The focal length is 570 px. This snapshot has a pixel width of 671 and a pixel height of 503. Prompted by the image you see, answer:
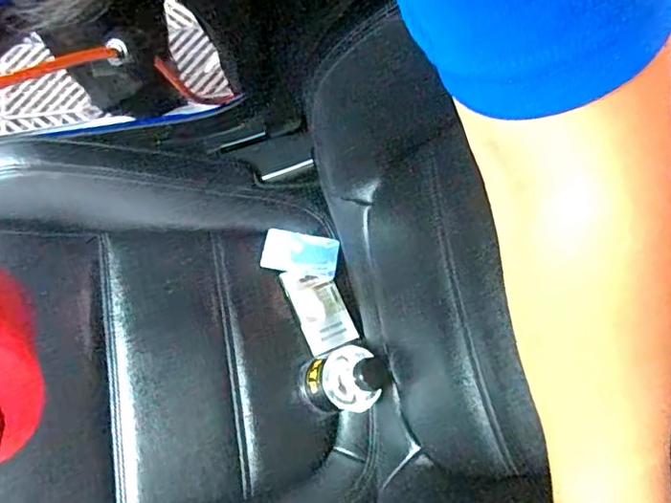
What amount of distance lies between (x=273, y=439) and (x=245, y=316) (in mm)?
137

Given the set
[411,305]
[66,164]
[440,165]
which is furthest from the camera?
[66,164]

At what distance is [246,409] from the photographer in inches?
23.94

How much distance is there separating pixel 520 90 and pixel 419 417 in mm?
395

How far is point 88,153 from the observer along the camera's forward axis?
63.8 centimetres

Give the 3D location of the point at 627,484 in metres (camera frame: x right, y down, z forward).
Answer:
(0.142, 0.113, 0.275)

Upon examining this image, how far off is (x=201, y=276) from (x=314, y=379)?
0.180 metres

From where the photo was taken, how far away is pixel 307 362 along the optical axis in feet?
2.059

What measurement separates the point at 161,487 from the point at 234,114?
41.6cm

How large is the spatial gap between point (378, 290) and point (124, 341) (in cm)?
27.3

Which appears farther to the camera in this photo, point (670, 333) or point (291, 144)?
point (291, 144)

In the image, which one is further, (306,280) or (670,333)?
(306,280)

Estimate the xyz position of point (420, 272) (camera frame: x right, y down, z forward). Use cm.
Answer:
(7.9, 1.9, 52.7)

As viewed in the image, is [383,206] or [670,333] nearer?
[670,333]

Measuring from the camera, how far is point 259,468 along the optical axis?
591 millimetres

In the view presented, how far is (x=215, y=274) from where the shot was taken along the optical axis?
0.649 m

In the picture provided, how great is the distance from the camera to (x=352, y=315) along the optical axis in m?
0.642

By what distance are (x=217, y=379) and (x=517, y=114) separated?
19.30 inches

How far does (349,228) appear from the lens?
621mm

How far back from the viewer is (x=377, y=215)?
581 millimetres

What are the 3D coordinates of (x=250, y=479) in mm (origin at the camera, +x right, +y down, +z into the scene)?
(-88, 235, 584)

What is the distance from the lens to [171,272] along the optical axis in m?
0.640

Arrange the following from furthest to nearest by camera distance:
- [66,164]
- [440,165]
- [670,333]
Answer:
[66,164] → [440,165] → [670,333]
